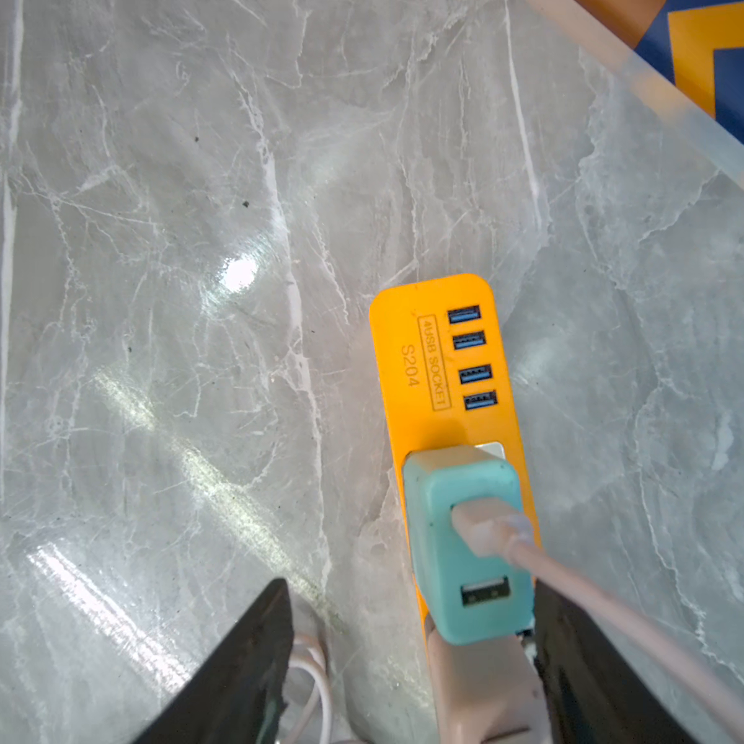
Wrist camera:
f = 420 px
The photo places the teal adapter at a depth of 4.4 inches.
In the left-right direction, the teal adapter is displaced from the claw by 0.6 inches right.
